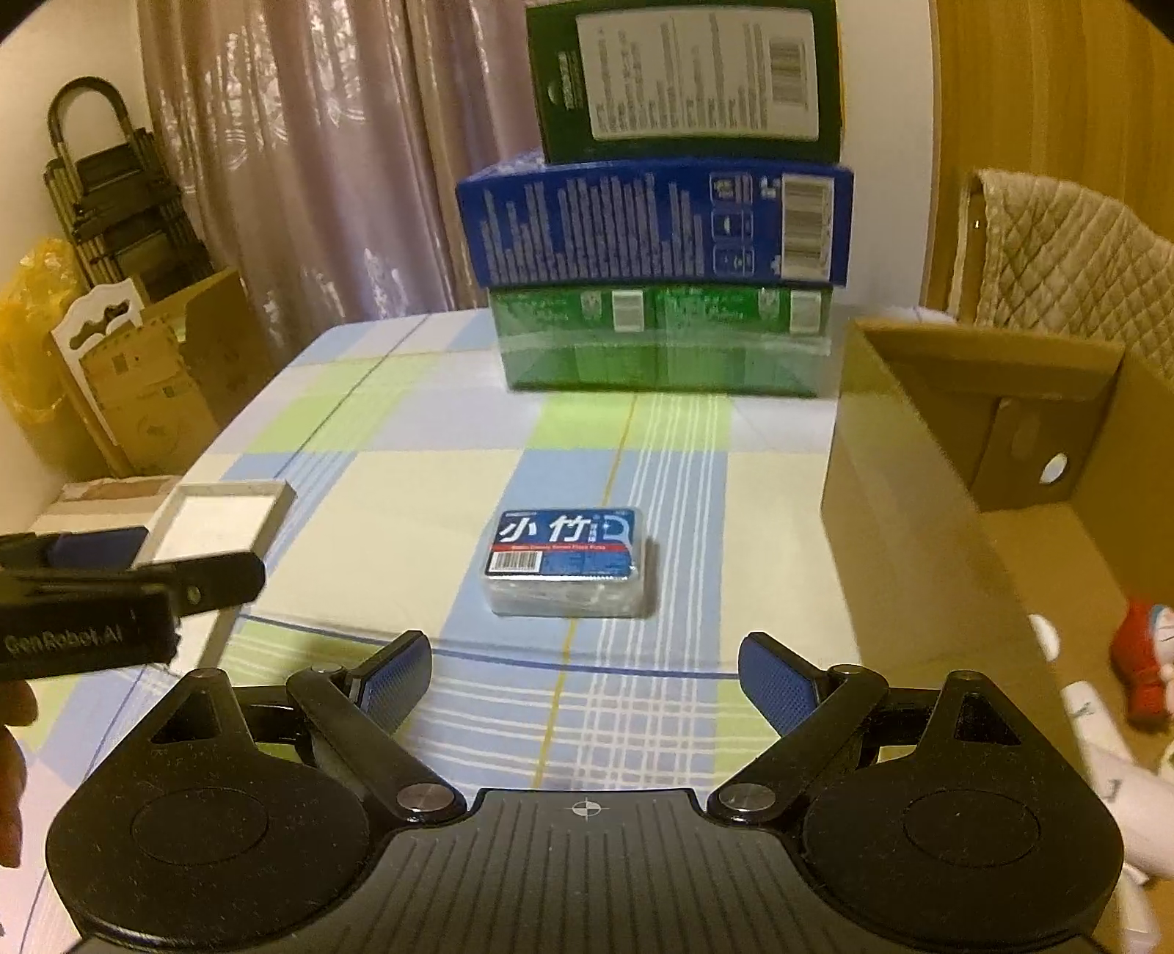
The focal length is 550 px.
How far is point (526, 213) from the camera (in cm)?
35.0
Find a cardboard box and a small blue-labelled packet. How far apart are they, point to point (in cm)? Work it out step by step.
Cardboard box: pixel (748, 74), depth ≈ 25.4 cm
Small blue-labelled packet: pixel (572, 561), depth ≈ 27.2 cm
Offset across the image ≈ 31.8 cm
Depth offset = 27.2 - 25.4 = 1.8 cm
Total distance = √(offset across the image² + depth offset²) = √(31.8² + 1.8²) = 31.9 cm
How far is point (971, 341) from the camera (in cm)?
22.0
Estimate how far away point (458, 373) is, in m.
0.506
